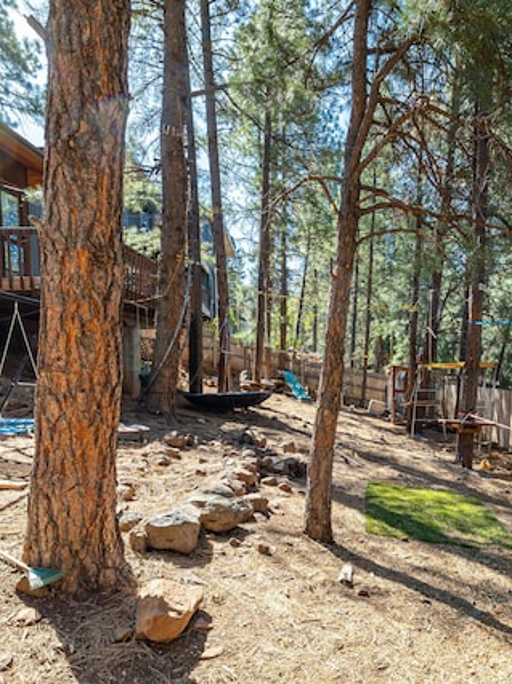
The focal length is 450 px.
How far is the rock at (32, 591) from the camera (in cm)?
210.5
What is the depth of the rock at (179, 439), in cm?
557.4
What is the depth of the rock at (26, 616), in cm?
197.5
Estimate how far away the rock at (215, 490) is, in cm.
379.1
